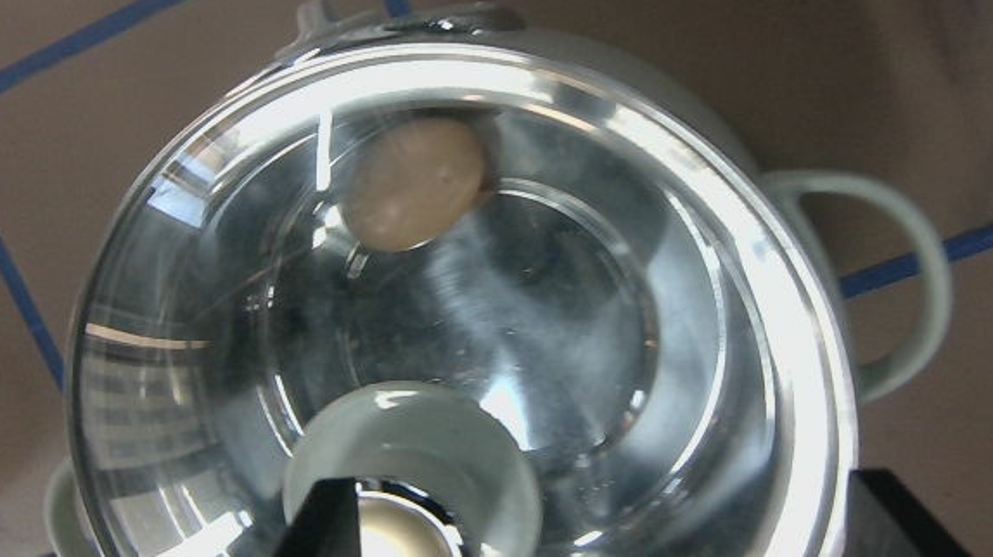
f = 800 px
### How far away along the pointing direction is the lid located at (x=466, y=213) from the gripper fingertips? Answer in a sentence.
To be level with the lid, the gripper must still advance 163 millimetres.

### Which way must you shift to be aligned with the lid: left or right? Answer in a sentence.
To bring the tool in line with the lid, nudge it left.

### how much up/down does the arm need to go, in the gripper's frame, to face the lid straight on
Answer in a sentence.
Looking through the wrist camera, the vertical separation between the gripper's forward line and the lid is 37 millimetres up.

